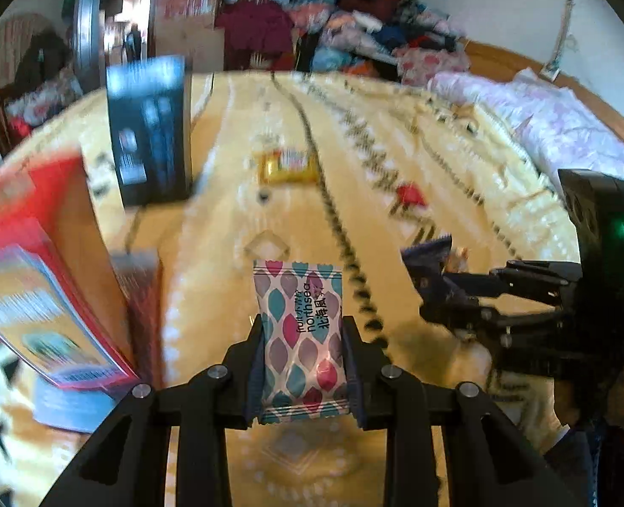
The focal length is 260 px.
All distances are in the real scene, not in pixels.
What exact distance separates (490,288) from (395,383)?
137 mm

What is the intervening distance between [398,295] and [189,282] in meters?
0.208

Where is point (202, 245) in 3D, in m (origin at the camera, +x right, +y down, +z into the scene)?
(-0.115, -0.009, 0.255)

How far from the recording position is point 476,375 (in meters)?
0.195

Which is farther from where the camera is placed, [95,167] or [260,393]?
[95,167]

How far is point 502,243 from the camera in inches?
14.27

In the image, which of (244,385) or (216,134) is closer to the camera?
(244,385)

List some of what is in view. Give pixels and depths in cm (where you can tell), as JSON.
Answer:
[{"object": "leaf-patterned northsea packet", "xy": [299, 339], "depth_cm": 10.2}, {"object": "yellow patterned bedspread", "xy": [394, 144], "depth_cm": 55.6}, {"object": "red box", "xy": [42, 267]}, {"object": "dark box", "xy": [150, 129], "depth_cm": 23.0}]

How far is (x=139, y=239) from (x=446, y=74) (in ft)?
3.581

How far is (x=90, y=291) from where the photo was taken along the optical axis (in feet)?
0.347

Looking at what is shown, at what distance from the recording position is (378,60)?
114.6 centimetres

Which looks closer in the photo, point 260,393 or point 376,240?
point 260,393

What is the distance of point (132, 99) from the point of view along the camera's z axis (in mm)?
195

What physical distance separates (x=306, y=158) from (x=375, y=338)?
0.263 metres

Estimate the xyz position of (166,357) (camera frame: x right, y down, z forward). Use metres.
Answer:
(-0.116, 0.083, 0.173)

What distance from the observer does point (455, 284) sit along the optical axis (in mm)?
161

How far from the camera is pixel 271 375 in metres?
0.094

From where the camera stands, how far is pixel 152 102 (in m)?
0.209
